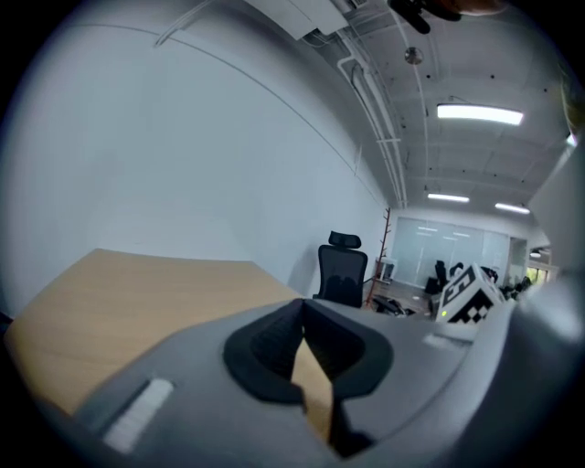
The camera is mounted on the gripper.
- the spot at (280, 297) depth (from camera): 0.6 metres
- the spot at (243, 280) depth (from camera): 0.6 metres
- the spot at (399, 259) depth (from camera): 3.7 metres
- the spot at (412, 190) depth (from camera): 3.7 metres
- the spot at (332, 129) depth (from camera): 1.4 metres
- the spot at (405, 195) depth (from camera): 3.0 metres
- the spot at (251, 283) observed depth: 0.6 metres
